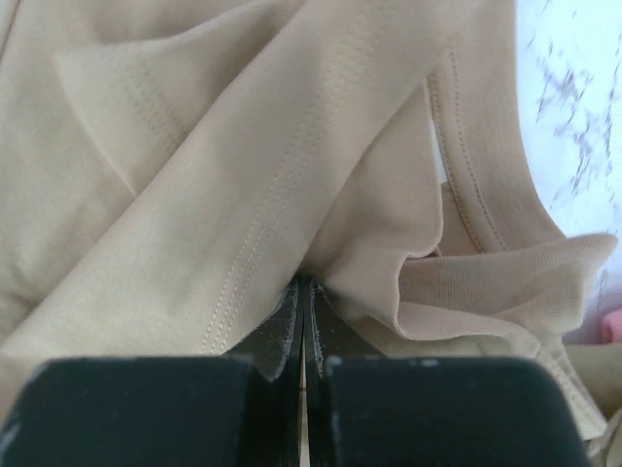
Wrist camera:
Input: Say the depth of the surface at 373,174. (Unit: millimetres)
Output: 137 mm, roughly.
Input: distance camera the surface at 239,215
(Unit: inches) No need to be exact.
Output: I'd estimate 5 in.
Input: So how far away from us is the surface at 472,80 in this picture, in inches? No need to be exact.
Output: About 5 in.
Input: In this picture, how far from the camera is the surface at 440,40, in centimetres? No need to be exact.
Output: Around 12 cm.
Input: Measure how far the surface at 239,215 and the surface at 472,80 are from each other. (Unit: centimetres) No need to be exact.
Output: Best guess: 9 cm.
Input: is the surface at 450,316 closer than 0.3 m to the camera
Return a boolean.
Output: true
